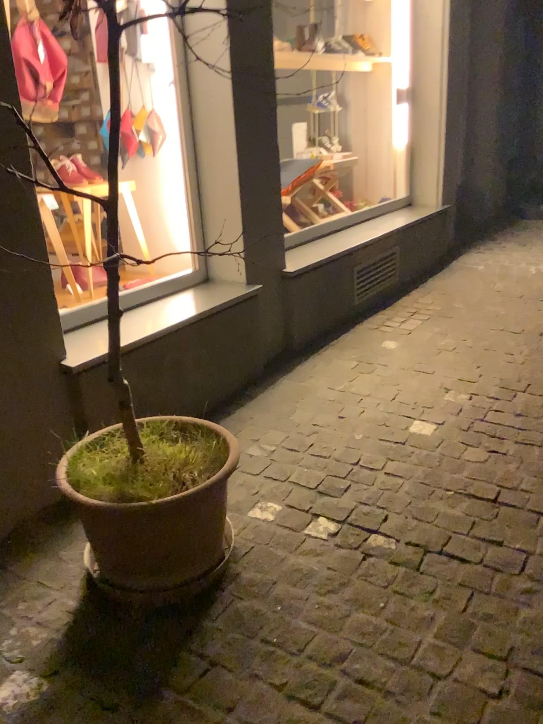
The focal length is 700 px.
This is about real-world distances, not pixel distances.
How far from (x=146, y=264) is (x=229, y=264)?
0.49 metres

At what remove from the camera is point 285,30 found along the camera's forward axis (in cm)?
426

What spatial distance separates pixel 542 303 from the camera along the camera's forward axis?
4079 mm

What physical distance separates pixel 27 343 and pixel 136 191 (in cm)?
139

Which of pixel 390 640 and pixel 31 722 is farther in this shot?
pixel 390 640

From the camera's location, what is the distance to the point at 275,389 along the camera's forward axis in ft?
10.3

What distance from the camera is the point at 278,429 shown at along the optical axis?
278 cm

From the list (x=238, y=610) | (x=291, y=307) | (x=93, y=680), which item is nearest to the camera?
(x=93, y=680)

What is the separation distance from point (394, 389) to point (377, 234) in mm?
1558

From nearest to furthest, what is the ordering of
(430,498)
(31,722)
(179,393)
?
(31,722), (430,498), (179,393)

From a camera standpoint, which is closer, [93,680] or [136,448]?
[93,680]

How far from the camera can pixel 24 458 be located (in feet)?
7.30

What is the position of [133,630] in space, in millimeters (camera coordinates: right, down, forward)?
(-354, 689, 1796)

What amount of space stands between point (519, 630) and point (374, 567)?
418mm

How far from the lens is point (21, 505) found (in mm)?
2230

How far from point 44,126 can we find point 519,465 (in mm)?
2352

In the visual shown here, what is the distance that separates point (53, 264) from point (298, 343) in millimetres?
1275

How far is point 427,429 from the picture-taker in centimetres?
272

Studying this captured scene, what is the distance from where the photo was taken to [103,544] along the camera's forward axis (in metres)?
1.81

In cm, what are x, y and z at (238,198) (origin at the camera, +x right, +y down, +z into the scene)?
(-14, -72, 309)

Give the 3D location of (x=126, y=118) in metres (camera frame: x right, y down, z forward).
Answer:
(-0.65, -1.10, 3.17)

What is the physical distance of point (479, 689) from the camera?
158 cm

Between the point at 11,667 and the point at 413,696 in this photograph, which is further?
the point at 11,667
